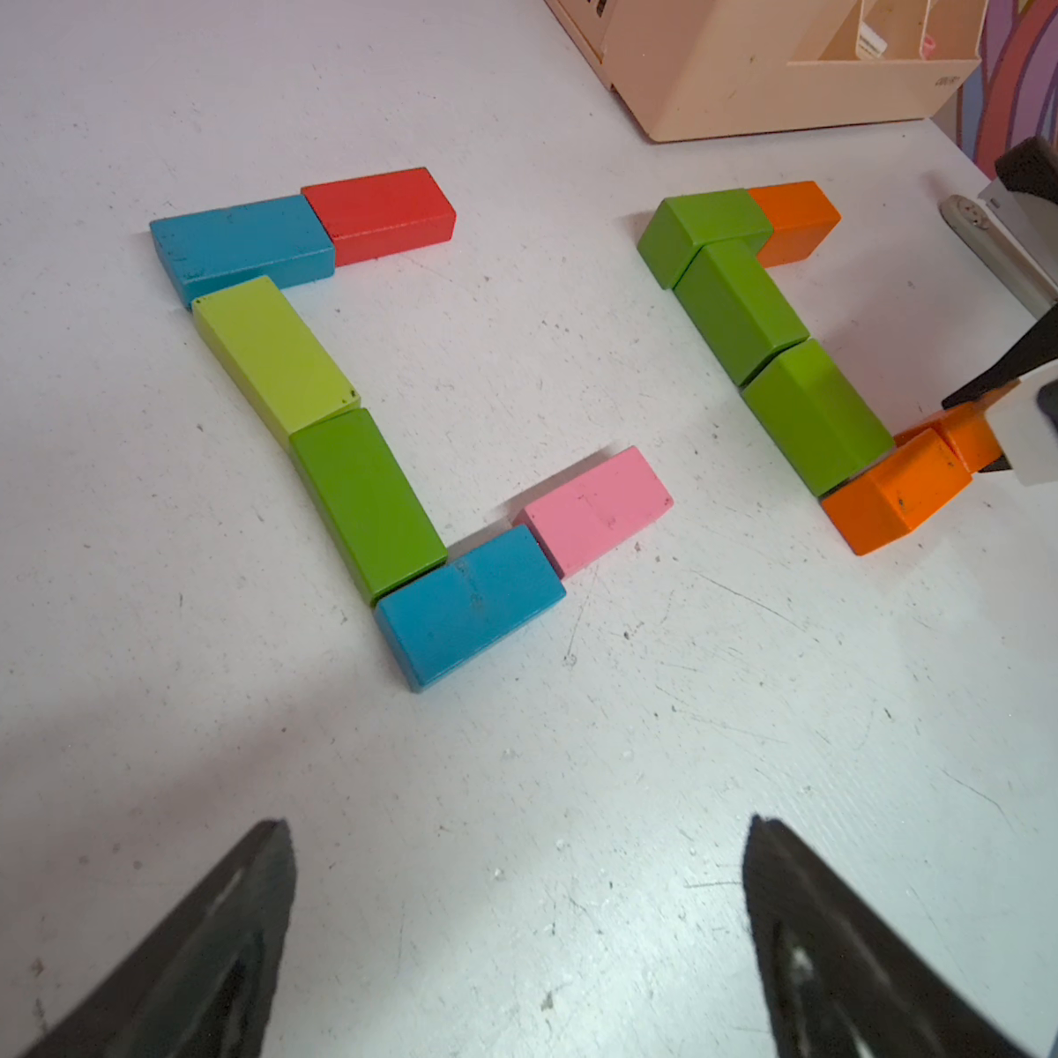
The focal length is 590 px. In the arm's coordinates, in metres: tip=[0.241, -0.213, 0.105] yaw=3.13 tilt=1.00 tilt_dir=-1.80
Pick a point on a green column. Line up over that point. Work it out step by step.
Green column: at (778, 365)
Going straight down, the gripper lands at: (416, 857)
Offset right in the image ≈ 0.151 m
Offset up in the image ≈ 0.190 m
Image right, in the arm's axes = (cos(yaw), sin(yaw)) = (cos(3.13), sin(3.13)) = (-1.000, 0.012)
Image up, in the arm's axes = (-sin(yaw), cos(yaw)) = (-0.012, -1.000)
Move = offset right × image right + offset up × image up = 0.151 × (-1.000, 0.012) + 0.190 × (-0.012, -1.000) = (-0.153, -0.188) m
Target = tip + move = (0.241, -0.213) + (-0.153, -0.188) = (0.088, -0.401) m
Length of the move = √((-0.153)² + (-0.188)²) = 0.242 m
Lined up to begin with (within 0.02 m)? 0.242 ≥ 0.02, so no
